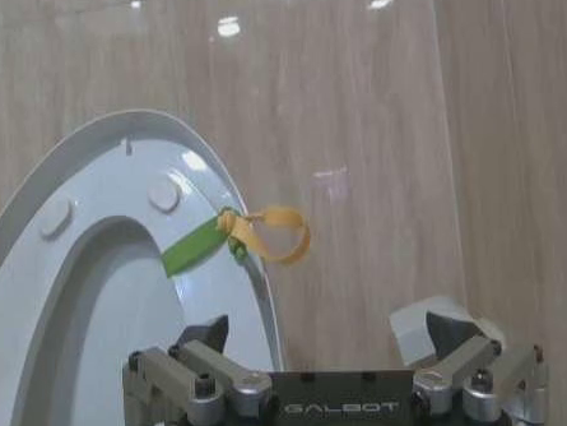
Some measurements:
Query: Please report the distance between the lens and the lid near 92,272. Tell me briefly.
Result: It's roughly 50.1 centimeters from the lens.
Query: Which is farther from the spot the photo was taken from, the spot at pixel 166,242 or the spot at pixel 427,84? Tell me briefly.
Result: The spot at pixel 427,84 sits farther back.
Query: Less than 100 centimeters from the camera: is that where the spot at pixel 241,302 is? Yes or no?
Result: yes
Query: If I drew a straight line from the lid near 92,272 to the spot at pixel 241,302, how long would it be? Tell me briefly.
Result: My estimate is 20.3 centimeters.
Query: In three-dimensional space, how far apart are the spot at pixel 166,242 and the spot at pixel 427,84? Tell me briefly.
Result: roughly 48.8 centimeters
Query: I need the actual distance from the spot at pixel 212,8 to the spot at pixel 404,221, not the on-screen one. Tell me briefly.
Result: My estimate is 44.5 centimeters.
